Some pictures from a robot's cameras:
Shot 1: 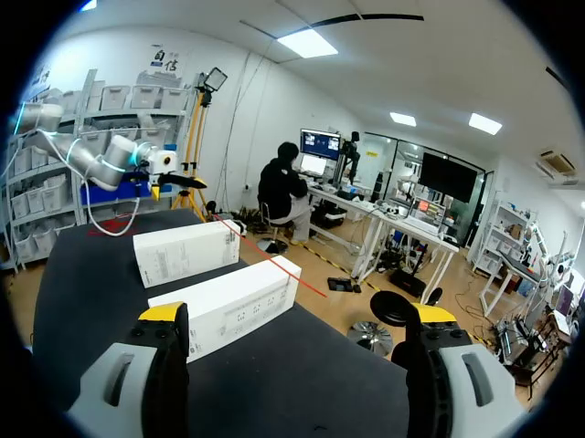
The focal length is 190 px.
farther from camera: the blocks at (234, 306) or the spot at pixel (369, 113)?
the spot at pixel (369, 113)
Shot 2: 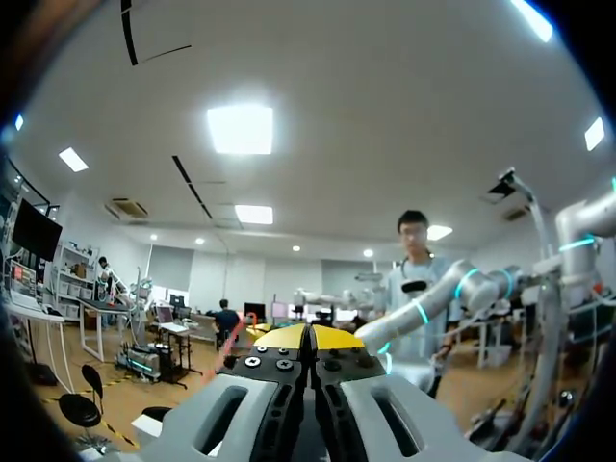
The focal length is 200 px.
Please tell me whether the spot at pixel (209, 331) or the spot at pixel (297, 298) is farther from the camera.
the spot at pixel (209, 331)
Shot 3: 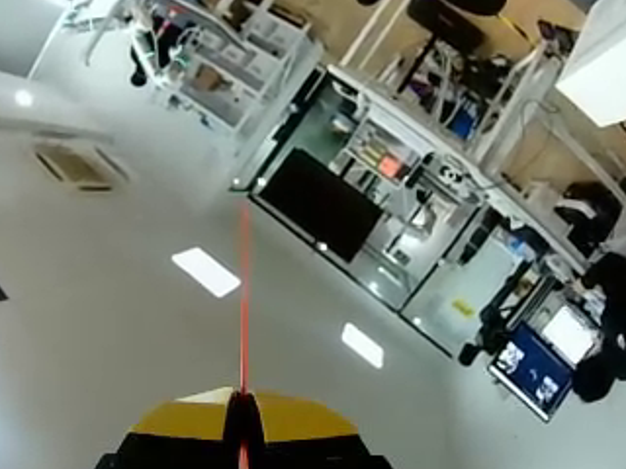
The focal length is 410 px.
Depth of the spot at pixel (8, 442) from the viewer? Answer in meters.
1.19 meters
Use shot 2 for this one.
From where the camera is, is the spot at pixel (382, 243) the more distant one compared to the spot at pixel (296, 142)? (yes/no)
yes
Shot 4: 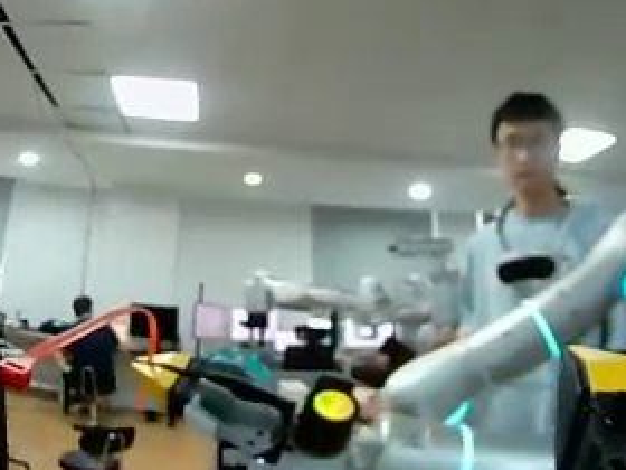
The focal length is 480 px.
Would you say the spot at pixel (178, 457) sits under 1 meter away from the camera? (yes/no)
no
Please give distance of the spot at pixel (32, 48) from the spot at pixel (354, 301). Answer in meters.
2.43 meters
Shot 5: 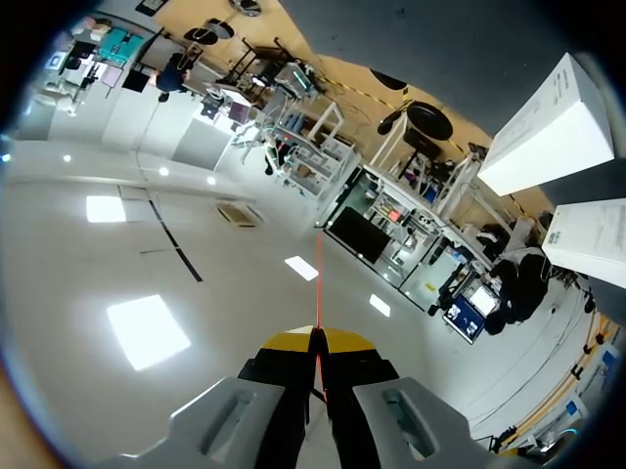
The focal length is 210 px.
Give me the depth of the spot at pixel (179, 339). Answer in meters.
1.25 meters
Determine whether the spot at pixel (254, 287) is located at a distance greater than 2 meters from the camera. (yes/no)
yes
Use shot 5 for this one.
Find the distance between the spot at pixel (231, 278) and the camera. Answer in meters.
2.45 meters
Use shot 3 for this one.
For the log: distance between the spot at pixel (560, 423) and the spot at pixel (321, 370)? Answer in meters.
2.29 meters
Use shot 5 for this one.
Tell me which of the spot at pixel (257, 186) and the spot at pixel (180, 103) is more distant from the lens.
the spot at pixel (257, 186)
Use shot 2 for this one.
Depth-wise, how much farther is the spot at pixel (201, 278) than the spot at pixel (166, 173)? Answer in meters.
2.88 meters
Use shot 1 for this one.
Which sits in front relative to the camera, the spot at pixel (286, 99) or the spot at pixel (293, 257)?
the spot at pixel (293, 257)
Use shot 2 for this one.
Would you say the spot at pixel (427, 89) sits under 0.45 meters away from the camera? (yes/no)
no
